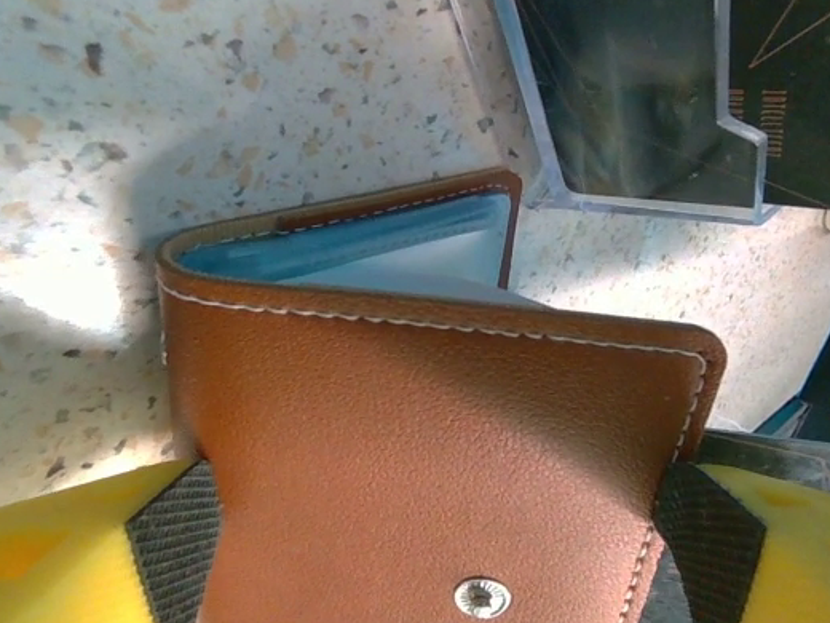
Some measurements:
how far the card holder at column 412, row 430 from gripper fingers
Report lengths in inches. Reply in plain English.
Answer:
The card holder at column 412, row 430 lies roughly 0.6 in from the fingertips.
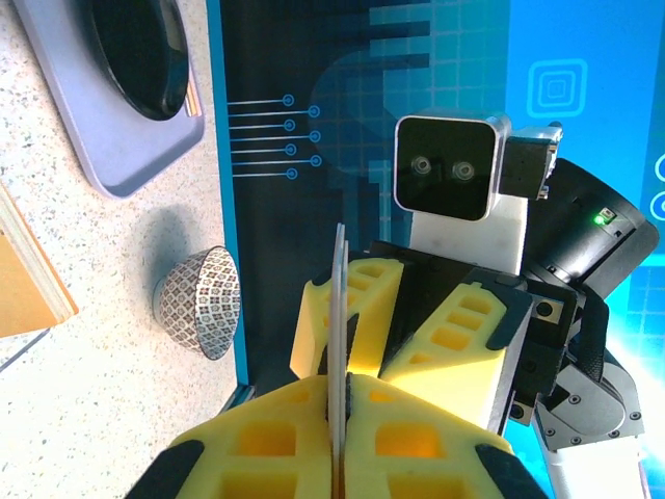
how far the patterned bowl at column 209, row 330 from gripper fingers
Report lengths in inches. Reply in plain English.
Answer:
The patterned bowl at column 209, row 330 lies roughly 14.9 in from the fingertips.
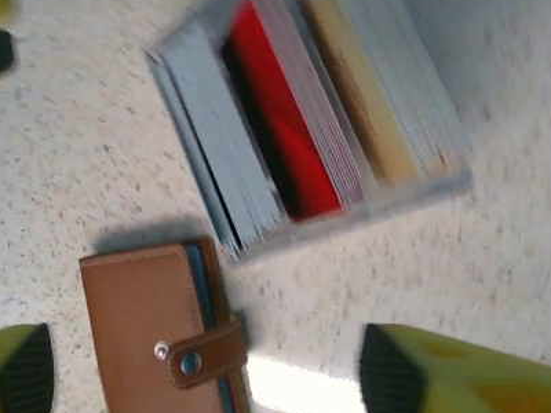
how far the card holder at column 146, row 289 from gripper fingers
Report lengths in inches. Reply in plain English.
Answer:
The card holder at column 146, row 289 lies roughly 7.3 in from the fingertips.
